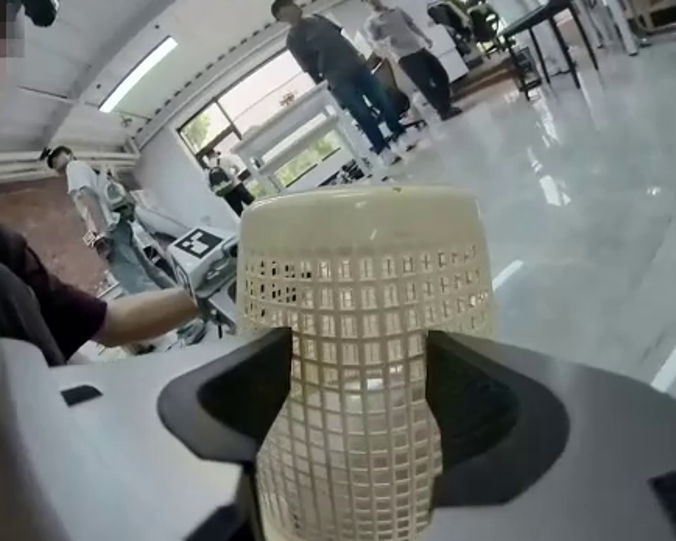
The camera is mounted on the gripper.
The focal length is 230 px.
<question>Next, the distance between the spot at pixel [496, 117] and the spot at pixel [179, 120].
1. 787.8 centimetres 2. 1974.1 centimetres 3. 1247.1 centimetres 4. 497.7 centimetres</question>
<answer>4</answer>
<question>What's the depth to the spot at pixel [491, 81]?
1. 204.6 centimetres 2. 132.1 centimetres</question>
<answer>1</answer>
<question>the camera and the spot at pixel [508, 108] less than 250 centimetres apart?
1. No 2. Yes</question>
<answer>2</answer>
